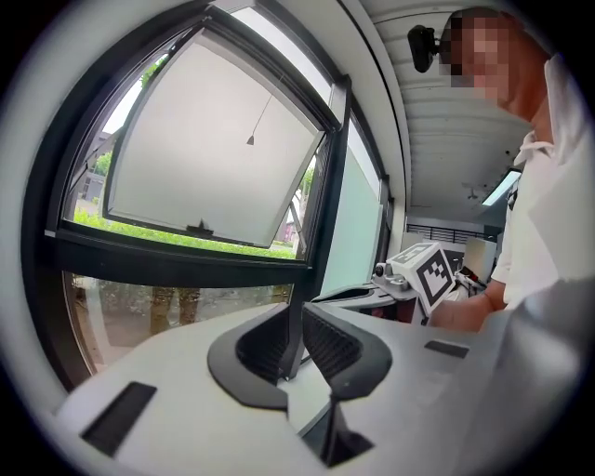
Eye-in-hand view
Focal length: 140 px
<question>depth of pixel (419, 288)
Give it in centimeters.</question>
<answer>12.1 cm</answer>
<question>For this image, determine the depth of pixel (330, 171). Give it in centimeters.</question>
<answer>65.9 cm</answer>
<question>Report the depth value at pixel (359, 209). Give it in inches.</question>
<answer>51.4 in</answer>
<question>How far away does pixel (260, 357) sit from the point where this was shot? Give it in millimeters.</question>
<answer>69 mm</answer>
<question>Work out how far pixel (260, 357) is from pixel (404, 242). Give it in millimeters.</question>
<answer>3232 mm</answer>
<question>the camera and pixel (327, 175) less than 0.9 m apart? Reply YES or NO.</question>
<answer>YES</answer>
